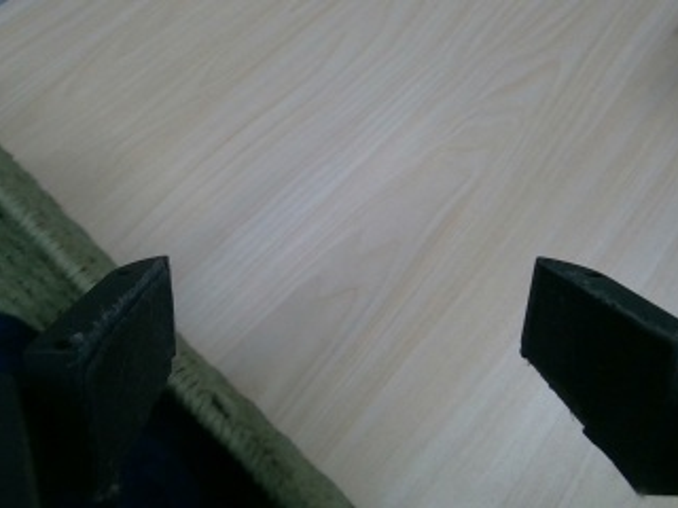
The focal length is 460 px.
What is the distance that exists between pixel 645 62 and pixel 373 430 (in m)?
0.340

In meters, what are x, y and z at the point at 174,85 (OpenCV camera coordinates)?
(-0.120, -0.123, 0.328)

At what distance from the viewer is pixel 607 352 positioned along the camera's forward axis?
0.078 m

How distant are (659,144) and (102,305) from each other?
1.241 feet

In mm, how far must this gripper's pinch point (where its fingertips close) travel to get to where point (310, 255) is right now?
172

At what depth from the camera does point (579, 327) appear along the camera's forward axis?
0.084 meters

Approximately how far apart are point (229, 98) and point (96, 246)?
141mm

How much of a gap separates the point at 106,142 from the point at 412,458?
0.915 feet

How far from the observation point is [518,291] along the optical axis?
0.936ft

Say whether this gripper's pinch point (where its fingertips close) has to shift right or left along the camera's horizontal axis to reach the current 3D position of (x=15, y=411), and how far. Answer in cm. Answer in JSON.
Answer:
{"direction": "left", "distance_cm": 4.3}

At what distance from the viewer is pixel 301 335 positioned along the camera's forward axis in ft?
0.874

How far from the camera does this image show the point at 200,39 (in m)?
0.346

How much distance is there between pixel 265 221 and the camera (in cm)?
29.2

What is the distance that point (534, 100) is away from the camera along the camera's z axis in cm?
34.1

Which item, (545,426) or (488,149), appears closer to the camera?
(545,426)

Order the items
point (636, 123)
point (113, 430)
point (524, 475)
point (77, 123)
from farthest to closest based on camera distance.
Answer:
point (636, 123) → point (77, 123) → point (524, 475) → point (113, 430)

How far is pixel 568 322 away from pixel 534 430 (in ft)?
0.654

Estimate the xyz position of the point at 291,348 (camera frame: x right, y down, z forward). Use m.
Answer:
(-0.028, 0.054, 0.263)

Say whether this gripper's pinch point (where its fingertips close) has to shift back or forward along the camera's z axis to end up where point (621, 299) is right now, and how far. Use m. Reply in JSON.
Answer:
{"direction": "back", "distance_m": 0.036}

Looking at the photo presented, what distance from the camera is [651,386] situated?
7.0 centimetres

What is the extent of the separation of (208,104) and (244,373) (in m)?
0.191

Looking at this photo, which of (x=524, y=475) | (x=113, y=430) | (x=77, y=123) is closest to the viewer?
(x=113, y=430)

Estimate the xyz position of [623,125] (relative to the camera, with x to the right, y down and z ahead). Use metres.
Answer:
(0.201, -0.091, 0.337)

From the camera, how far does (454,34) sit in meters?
0.360

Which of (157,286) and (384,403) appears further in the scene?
(384,403)

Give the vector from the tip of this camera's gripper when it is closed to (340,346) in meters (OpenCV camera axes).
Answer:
(-0.002, 0.046, 0.152)

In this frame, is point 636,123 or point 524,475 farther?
point 636,123
